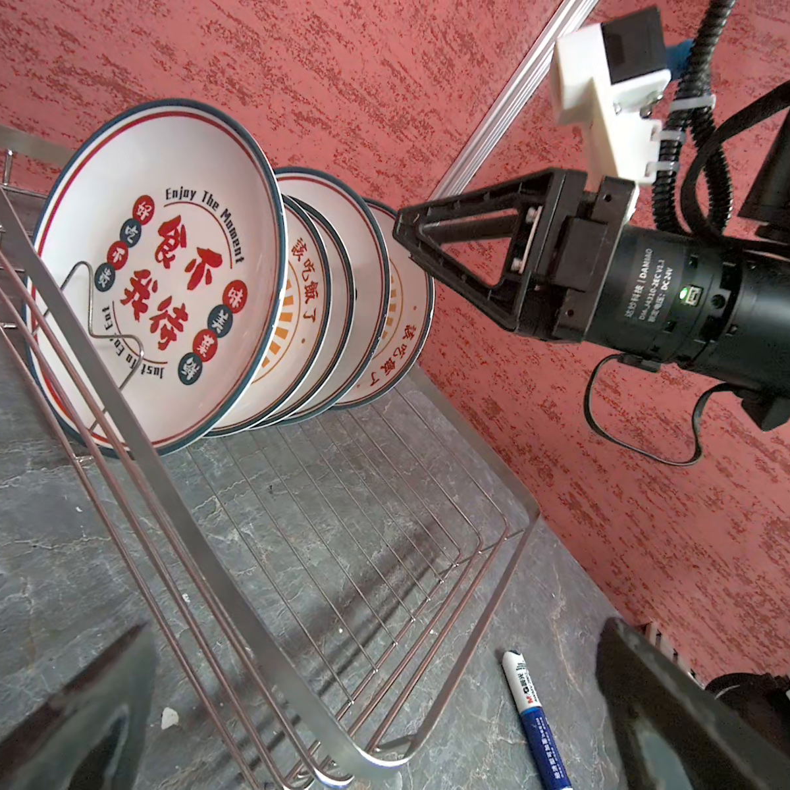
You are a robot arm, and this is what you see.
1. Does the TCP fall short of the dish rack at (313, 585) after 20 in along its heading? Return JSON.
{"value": false}
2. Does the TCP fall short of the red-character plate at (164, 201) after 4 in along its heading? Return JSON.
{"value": true}
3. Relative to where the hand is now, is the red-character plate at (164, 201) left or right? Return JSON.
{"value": "left"}
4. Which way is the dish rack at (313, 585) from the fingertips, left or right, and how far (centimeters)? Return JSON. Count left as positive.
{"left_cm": 4.4}
